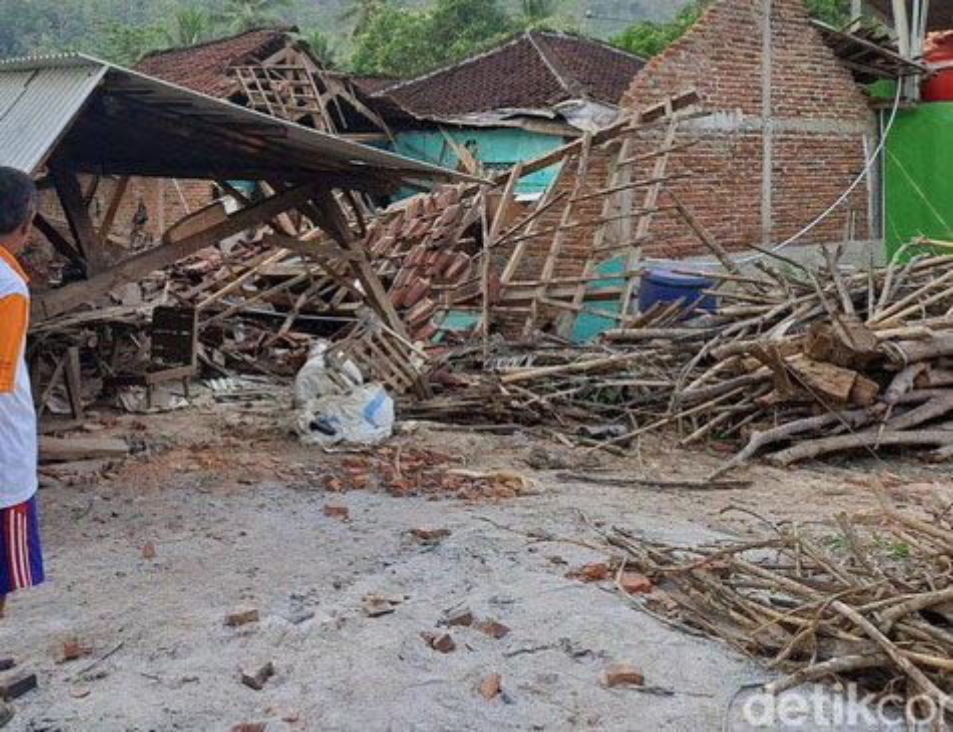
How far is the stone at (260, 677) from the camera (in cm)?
401.2
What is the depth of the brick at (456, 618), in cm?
451.6
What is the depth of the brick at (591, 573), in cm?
501.6
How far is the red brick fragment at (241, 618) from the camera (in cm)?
458.2
